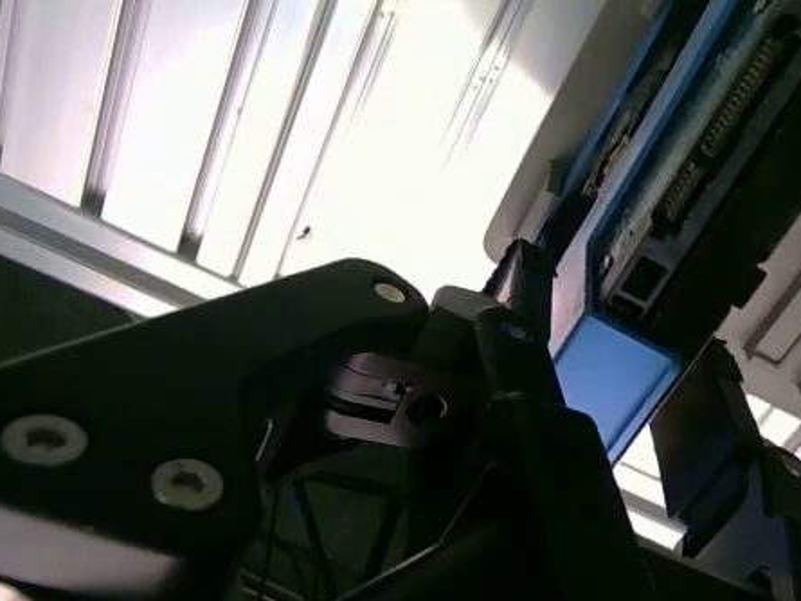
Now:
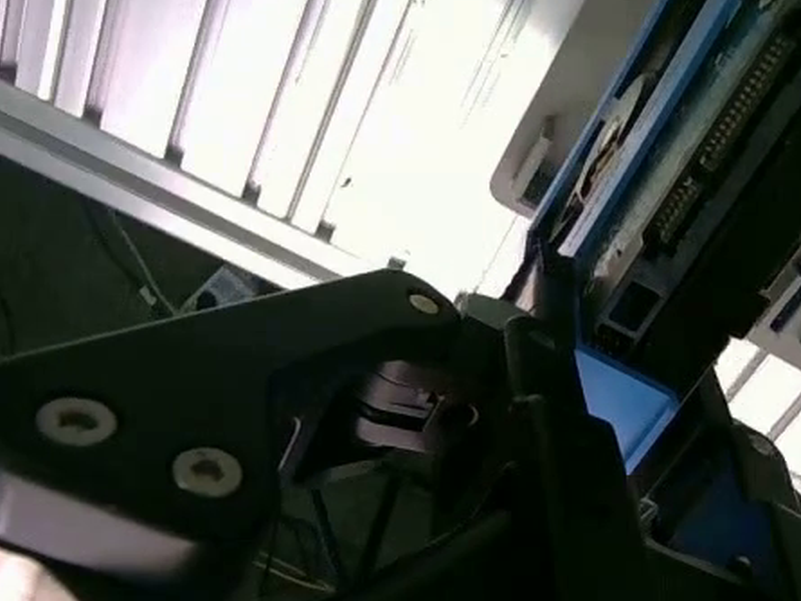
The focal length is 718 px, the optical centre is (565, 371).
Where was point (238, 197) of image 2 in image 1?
[172, 251]
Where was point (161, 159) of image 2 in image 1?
[75, 207]
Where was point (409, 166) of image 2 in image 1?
[382, 213]
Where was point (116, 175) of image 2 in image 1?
[21, 225]
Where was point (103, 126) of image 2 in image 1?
[3, 168]
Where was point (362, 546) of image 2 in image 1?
[356, 573]
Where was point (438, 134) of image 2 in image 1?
[416, 174]
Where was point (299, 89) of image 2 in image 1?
[242, 120]
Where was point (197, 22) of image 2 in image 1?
[109, 38]
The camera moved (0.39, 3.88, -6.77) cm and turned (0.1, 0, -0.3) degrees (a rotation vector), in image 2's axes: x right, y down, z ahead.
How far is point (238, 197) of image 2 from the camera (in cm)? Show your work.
In image 1: (172, 251)
Lens distortion: small
Without the rotation = (172, 251) rotated by (-0.1, 0, 0.3) degrees = (173, 250)
Parallax in x = 173 − 238 = -65 px
Pixels from centre = 173 − 565 = -392 px
Depth = (focal length × move right − pixels from centre × move ahead) ÷ parallax = (718 × 0.39 − (-392) × (-6.77)) ÷ (-65) = (280.02 − 2653.84) ÷ (-65) = -2373.82 ÷ (-65) = 36.5 cm
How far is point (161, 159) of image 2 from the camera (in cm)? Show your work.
In image 1: (75, 207)
Lens distortion: small
Without the rotation = (75, 207) rotated by (-0.1, 0, 0.3) degrees = (76, 206)
Parallax in x = 76 − 161 = -85 px
Pixels from centre = 76 − 565 = -489 px
Depth = (focal length × move right − pixels from centre × move ahead) ÷ parallax = (718 × 0.39 − (-489) × (-6.77)) ÷ (-85) = (280.02 − 3310.53) ÷ (-85) = -3030.51 ÷ (-85) = 35.7 cm
